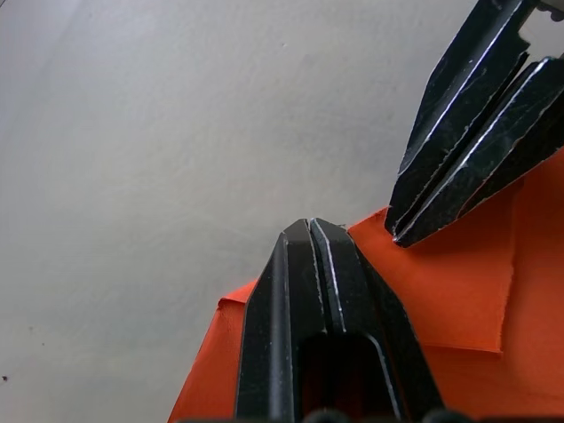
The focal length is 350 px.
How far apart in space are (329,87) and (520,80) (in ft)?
0.21

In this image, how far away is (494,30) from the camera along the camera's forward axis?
0.07m

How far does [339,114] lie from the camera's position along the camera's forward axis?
0.396ft

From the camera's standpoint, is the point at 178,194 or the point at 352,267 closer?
the point at 352,267

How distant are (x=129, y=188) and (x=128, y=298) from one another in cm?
4.1

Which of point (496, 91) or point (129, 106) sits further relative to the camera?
point (129, 106)

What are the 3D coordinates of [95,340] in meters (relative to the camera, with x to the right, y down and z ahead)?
(-0.060, 0.042, 0.112)

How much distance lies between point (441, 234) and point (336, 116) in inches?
2.07

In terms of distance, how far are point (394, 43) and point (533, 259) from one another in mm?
85

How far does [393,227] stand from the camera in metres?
0.10

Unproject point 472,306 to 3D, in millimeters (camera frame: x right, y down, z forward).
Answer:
(46, 23, 85)

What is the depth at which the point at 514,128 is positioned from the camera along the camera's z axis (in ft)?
0.24

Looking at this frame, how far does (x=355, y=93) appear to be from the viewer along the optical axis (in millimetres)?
122

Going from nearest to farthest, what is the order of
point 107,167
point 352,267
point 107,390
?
point 352,267, point 107,390, point 107,167

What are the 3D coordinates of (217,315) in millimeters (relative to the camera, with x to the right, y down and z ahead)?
(-17, 28, 94)

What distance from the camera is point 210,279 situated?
0.356 ft

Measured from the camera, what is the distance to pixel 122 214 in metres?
0.13

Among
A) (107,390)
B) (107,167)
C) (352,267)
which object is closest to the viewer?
(352,267)

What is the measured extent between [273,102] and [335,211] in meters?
0.05

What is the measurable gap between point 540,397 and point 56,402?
0.434 feet

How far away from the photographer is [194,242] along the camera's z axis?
0.12m

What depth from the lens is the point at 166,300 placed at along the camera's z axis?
0.11 m

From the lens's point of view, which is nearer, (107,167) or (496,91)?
(496,91)
